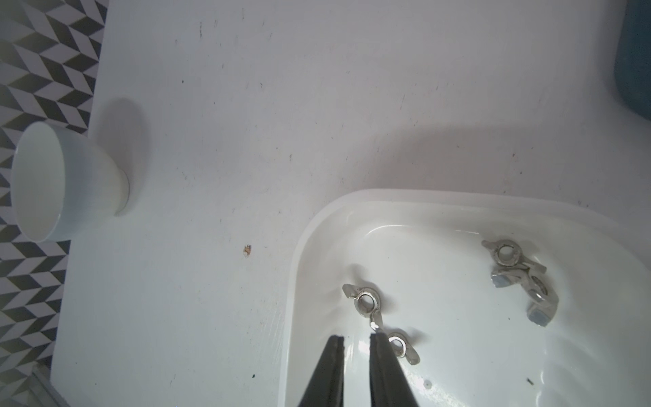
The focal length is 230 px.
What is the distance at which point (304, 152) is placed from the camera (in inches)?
7.81

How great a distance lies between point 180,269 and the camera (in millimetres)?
251

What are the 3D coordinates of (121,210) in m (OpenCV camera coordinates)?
(-0.267, 0.003, 0.290)

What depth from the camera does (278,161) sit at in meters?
0.21

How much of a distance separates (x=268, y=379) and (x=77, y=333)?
32.2 centimetres

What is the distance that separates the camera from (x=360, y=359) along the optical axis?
17.6 cm

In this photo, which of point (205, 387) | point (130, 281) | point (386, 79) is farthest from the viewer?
point (130, 281)

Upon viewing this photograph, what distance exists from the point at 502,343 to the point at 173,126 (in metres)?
0.35

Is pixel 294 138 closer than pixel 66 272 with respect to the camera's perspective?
Yes

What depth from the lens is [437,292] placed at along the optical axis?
15.9 centimetres

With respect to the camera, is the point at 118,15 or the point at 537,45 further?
the point at 118,15

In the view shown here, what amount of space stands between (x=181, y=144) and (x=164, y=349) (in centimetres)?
21.7

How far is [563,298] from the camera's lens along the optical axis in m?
0.13

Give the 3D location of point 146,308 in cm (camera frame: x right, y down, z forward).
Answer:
(-21.9, 11.0, 27.0)

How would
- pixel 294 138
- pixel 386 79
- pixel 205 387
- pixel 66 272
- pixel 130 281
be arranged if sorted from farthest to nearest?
pixel 66 272 → pixel 130 281 → pixel 205 387 → pixel 294 138 → pixel 386 79

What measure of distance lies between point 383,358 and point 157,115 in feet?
1.08

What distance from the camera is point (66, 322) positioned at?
33.3 centimetres

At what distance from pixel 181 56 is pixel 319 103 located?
0.19m

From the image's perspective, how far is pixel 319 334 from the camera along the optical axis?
18.9 centimetres

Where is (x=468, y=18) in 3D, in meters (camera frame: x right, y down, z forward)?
(0.095, -0.122, 0.157)

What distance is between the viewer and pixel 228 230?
226 millimetres

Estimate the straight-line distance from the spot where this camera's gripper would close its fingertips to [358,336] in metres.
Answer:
0.09

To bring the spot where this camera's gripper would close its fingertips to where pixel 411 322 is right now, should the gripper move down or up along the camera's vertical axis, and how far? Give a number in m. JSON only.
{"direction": "down", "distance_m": 0.026}

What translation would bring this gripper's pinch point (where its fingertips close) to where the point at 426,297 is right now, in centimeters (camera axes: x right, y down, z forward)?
(6.2, 0.8, 6.7)

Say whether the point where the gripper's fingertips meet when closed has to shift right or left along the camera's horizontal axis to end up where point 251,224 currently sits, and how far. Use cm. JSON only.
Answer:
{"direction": "left", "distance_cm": 8.0}

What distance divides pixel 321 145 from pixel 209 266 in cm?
16.4

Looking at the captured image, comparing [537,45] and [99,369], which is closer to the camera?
[537,45]
